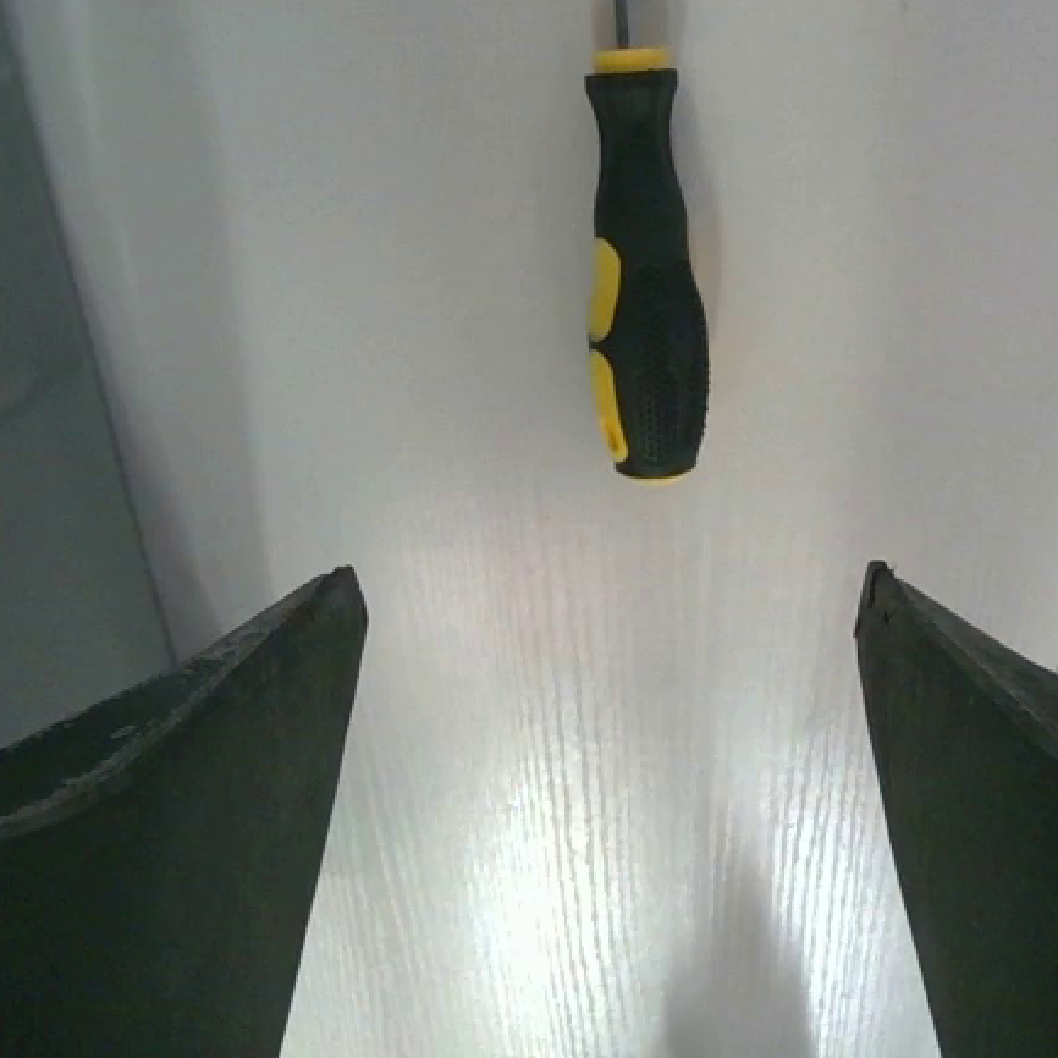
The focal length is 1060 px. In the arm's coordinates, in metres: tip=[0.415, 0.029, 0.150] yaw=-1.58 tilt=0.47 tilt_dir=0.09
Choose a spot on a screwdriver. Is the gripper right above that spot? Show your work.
Screwdriver: pixel (651, 355)
Going straight down, the gripper lands at: (635, 353)
Error right in the image ≈ 0.004 m
Error up in the image ≈ -0.001 m
Image right, in the arm's axes = (cos(yaw), sin(yaw)) = (cos(-1.58), sin(-1.58)) = (-0.009, -1.000)
Image up, in the arm's axes = (-sin(yaw), cos(yaw)) = (1.000, -0.009)
Move = error right × image right + error up × image up = 0.004 × (-0.009, -1.000) + (-0.001) × (1.000, -0.009) = (-0.001, -0.004) m
Goal = tip + move = (0.415, 0.029) + (-0.001, -0.004) = (0.414, 0.025) m
Length of the move = √((-0.001)² + (-0.004)²) = 0.004 m
Lined up (within 0.02 m)? 0.004 < 0.02, so yes
